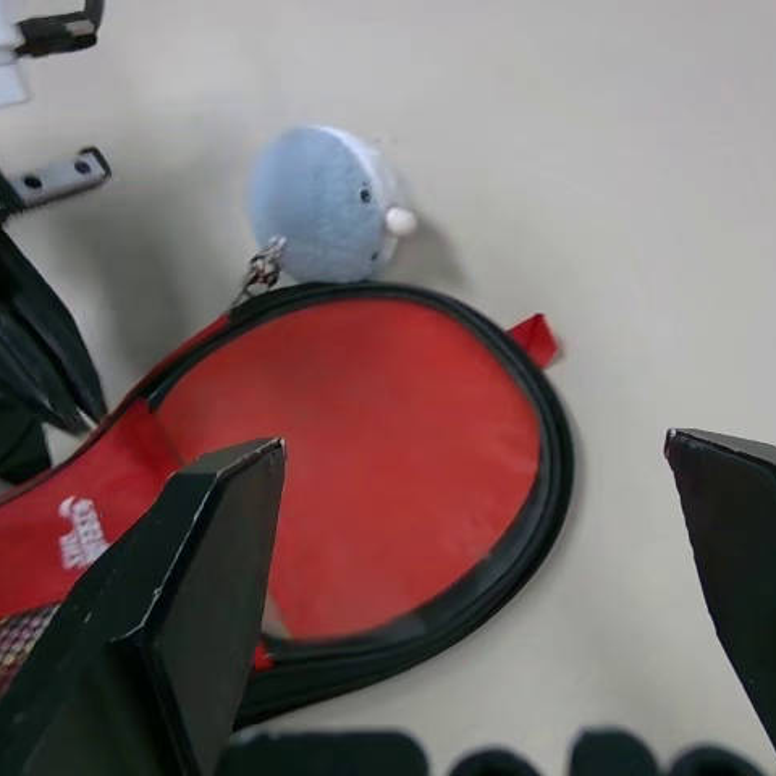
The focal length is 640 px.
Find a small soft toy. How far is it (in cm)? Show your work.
Pixel: (325, 194)
Edge pixels: (268, 148), (384, 263)
Size in the image = sqrt((384 - 268)^2 + (263 - 148)^2) = 163 px
True size ≈ 7.5 cm
Depth = focal length * true size / size in the image = 640 * 7.5 / 163 = 29.4 cm
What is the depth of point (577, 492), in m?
0.260
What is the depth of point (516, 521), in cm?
25.1
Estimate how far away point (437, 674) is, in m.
0.225
